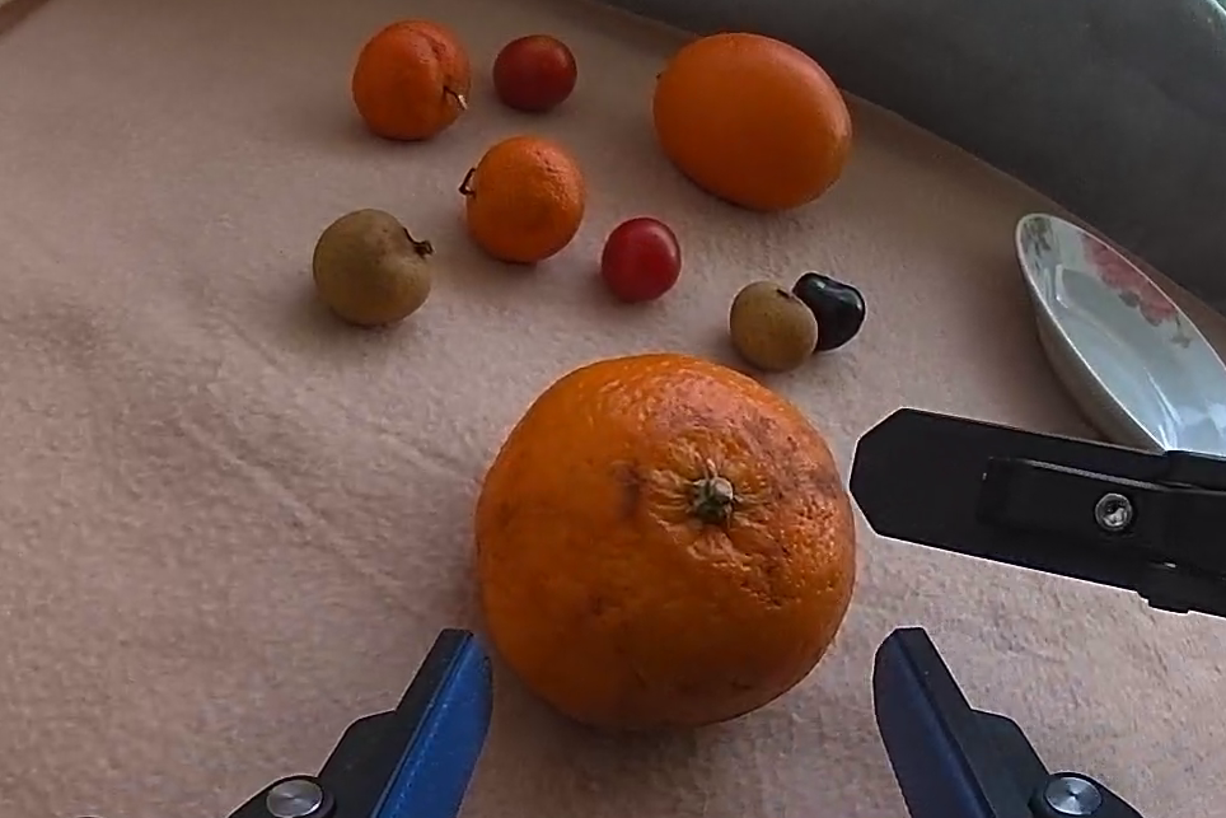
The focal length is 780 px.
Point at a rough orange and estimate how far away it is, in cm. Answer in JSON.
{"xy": [660, 517], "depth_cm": 12.1}
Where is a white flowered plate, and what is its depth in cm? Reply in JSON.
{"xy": [1147, 379], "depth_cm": 36.2}
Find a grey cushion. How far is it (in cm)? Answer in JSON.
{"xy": [964, 23], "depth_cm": 32.9}
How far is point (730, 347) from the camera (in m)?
0.234
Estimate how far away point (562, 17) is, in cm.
32.7
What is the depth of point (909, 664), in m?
0.104
